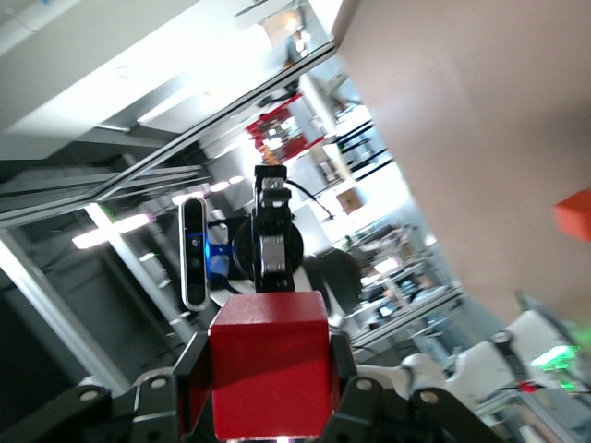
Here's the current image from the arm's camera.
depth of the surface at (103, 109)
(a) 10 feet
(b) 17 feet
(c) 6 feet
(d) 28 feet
(a) 10 feet
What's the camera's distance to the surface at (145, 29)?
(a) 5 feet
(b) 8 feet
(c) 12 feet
(b) 8 feet
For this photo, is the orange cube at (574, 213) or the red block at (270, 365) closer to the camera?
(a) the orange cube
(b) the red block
(b) the red block
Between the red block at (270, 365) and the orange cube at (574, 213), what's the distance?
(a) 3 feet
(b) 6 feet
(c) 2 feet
(c) 2 feet
